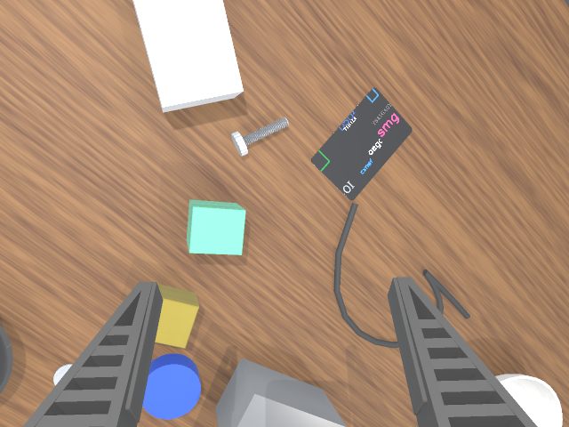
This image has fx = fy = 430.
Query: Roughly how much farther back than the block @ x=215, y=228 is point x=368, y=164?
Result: 2.8 inches.
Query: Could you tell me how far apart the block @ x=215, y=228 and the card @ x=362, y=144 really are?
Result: 6.0 inches.
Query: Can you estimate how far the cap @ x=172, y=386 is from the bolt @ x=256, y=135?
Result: 8.3 inches.
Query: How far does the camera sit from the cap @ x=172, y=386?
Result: 13.5 inches.
